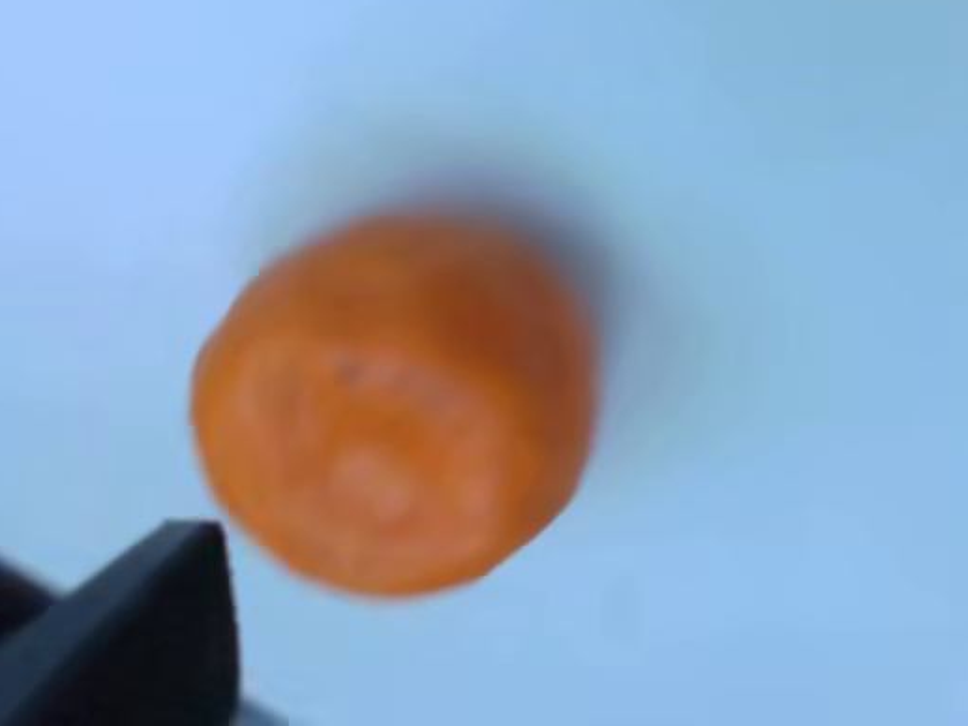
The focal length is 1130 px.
Operator: Left of the end effector or right of it, where's the orange at x=393, y=400?
Robot: left
Operator: How far ahead along the tool axis is the orange at x=393, y=400 from the TCP, in cm? Round it.
Robot: 6
